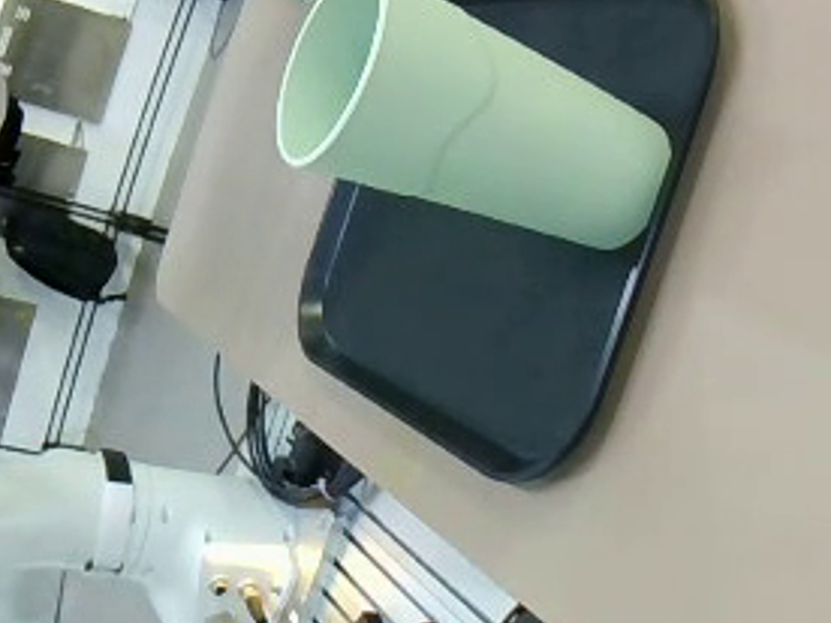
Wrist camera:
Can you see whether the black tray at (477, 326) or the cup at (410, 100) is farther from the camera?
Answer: The black tray.
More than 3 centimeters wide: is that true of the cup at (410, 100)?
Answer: Yes.
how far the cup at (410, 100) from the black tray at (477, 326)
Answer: 20.2 centimeters.
